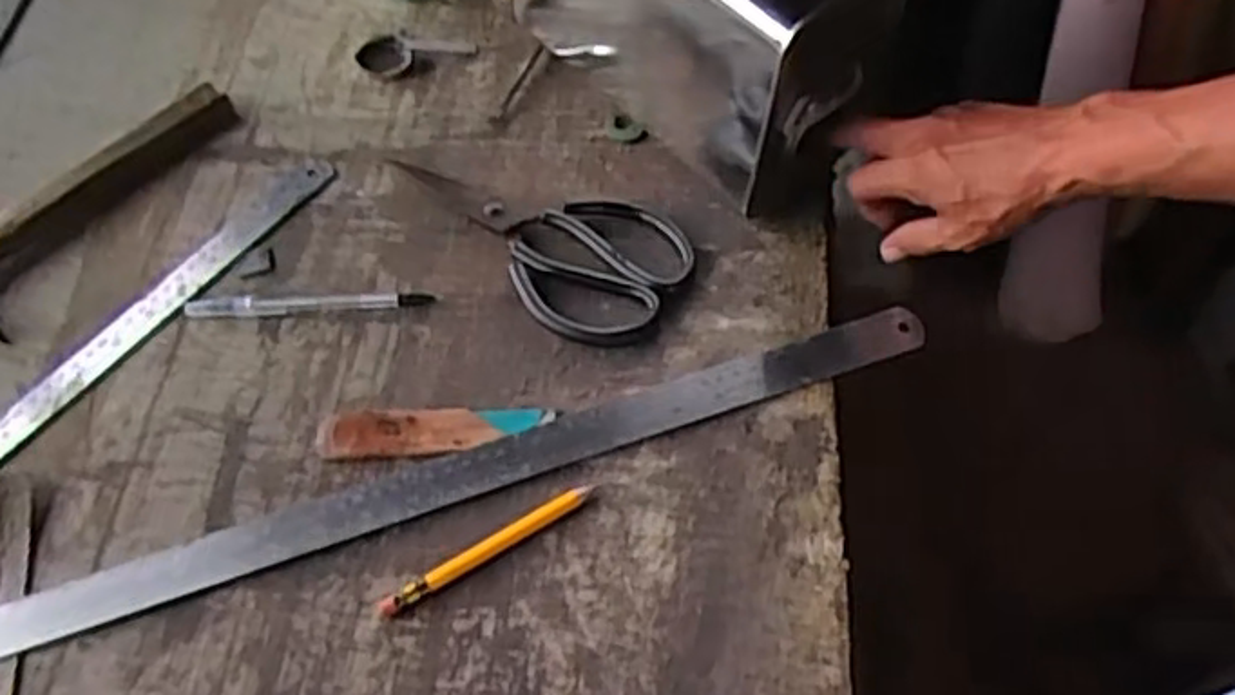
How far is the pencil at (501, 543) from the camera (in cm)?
54.2
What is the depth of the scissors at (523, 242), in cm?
65.9
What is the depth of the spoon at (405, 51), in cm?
75.8
